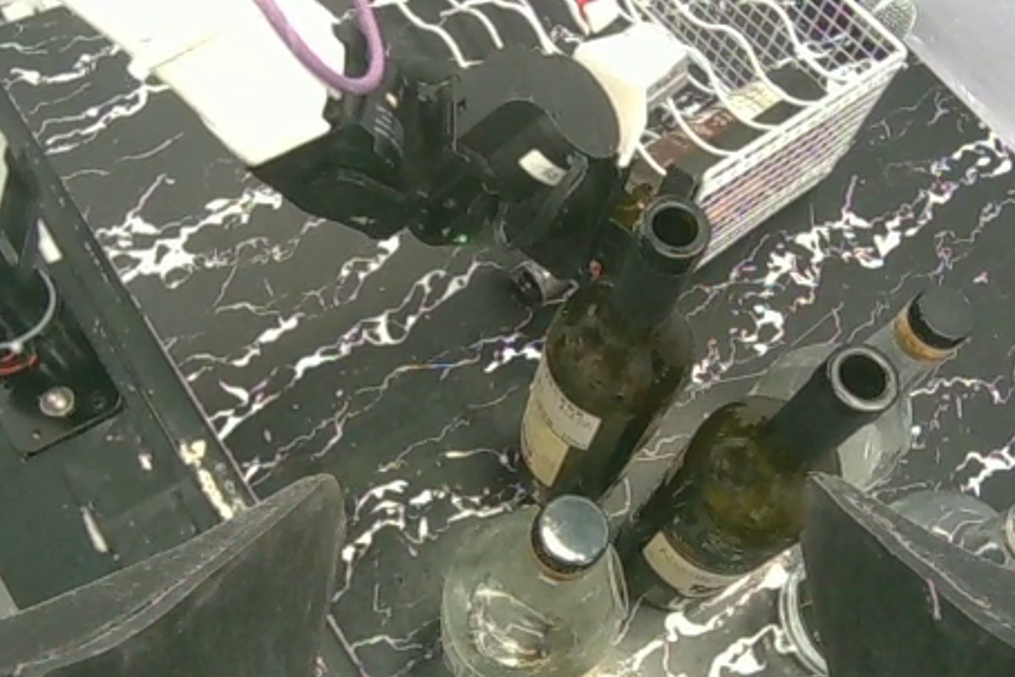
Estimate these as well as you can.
Q1. If an object at the centre and the black cap near column 942, row 316 were listed from left to right, would the black cap near column 942, row 316 be listed before or after the centre object?
A1. after

Q2. If the dark bottle near column 618, row 351 were moved slightly leftward in the frame, would it get farther from the black cap near column 942, row 316 in the image?
A2. yes

